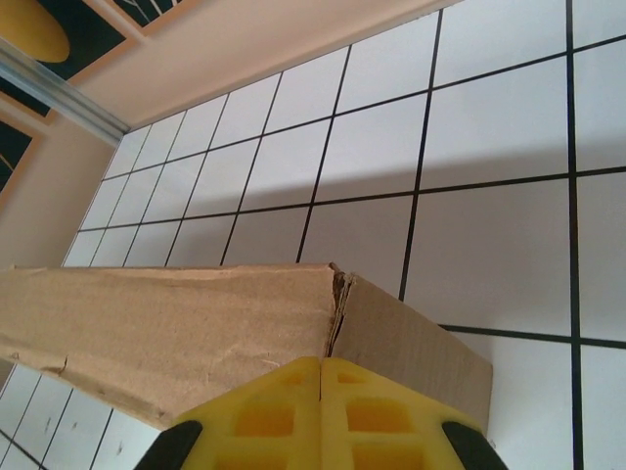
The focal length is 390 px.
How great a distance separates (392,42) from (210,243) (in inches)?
10.94

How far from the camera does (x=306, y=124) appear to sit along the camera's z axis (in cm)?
40.8

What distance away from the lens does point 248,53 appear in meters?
0.516

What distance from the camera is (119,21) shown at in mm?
521

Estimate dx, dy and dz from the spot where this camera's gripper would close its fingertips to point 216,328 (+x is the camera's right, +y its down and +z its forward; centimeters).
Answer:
(-3.2, -0.6, 2.8)

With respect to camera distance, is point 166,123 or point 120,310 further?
point 166,123

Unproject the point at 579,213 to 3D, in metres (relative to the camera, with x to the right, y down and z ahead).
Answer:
(0.155, -0.015, 0.222)

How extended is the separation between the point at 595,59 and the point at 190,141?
467mm

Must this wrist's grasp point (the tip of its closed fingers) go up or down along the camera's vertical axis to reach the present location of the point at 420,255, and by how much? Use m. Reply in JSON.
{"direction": "up", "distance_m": 0.023}

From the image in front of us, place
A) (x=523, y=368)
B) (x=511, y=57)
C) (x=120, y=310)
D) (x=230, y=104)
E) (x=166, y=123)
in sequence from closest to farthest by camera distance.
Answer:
(x=120, y=310)
(x=523, y=368)
(x=511, y=57)
(x=230, y=104)
(x=166, y=123)

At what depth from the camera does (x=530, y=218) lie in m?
0.237

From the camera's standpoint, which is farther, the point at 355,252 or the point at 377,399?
the point at 355,252

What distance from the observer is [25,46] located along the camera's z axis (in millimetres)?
617

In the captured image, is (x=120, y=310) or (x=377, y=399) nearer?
(x=377, y=399)

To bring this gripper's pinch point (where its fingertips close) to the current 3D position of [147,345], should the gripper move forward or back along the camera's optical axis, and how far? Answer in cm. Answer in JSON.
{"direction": "forward", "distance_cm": 4.4}

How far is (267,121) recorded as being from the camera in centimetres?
45.3

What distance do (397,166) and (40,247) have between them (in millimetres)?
638

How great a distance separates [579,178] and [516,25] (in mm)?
151

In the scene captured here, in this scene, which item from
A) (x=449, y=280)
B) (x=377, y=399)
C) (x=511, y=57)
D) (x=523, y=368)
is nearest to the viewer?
(x=377, y=399)

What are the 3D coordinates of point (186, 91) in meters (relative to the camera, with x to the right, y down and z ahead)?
(-0.204, -0.238, 0.621)

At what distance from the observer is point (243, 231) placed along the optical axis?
0.395m

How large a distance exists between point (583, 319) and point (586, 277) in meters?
0.023

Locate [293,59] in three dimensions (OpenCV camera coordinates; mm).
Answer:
(-24, -225, 482)

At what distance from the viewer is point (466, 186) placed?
271mm

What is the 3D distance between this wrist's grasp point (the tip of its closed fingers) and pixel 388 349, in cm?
3.2

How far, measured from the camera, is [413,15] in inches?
15.12

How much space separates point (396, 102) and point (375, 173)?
2.91 inches
